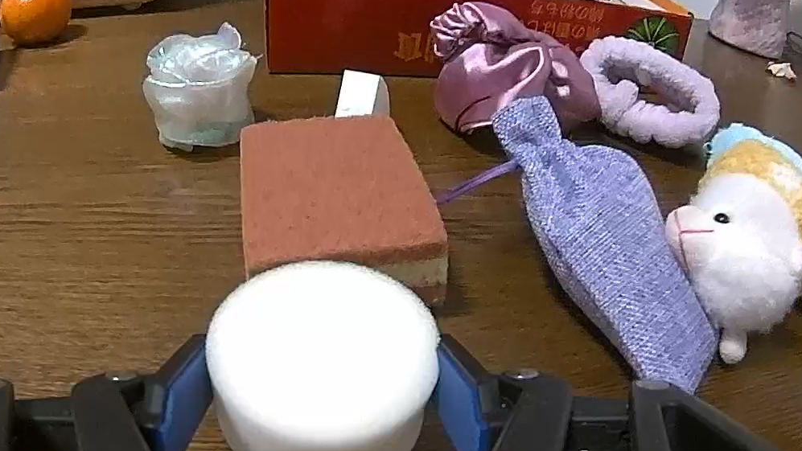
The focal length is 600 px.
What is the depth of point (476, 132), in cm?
34.6
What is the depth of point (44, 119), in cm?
34.3
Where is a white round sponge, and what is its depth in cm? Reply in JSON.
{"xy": [320, 371], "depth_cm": 12.6}
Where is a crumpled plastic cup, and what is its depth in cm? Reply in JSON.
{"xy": [199, 94], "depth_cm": 28.6}
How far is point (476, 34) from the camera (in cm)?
31.8
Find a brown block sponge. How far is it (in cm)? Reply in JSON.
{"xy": [336, 194], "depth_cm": 22.1}
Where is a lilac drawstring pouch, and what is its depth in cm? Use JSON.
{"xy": [602, 227], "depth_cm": 20.2}
